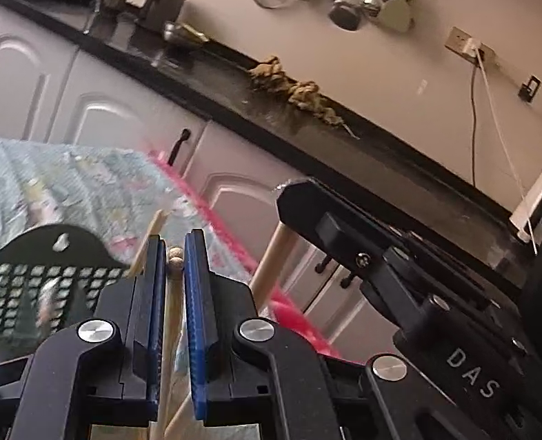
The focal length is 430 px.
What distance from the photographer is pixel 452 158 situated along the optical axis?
49.86 inches

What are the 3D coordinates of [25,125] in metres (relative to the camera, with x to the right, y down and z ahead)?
(-0.674, -0.252, 1.013)

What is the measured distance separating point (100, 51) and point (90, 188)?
1.303ft

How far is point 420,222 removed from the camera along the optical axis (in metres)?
0.774

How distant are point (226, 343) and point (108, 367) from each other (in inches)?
0.92

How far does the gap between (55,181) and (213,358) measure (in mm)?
629

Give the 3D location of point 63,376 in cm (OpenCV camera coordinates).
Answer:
(-3.3, 2.8, 6.3)

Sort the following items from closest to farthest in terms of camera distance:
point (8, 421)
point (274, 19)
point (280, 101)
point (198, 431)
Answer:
point (8, 421) → point (198, 431) → point (280, 101) → point (274, 19)

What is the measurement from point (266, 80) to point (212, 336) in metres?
1.163

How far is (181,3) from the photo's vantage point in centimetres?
125.4

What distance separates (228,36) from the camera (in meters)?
1.325

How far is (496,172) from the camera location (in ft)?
4.065

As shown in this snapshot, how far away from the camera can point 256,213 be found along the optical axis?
0.890 metres

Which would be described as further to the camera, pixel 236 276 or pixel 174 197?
pixel 174 197

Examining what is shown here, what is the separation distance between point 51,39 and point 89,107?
8.69 inches

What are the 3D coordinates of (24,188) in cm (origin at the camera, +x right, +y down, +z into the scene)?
(-36.1, -3.8, 55.2)

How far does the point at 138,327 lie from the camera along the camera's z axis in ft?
0.267

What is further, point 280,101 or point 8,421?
point 280,101

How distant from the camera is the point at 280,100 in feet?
3.752

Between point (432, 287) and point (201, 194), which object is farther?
point (201, 194)

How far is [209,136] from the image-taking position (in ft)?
2.837

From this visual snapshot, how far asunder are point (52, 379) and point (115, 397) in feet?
0.037

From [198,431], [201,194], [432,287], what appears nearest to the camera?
[432,287]
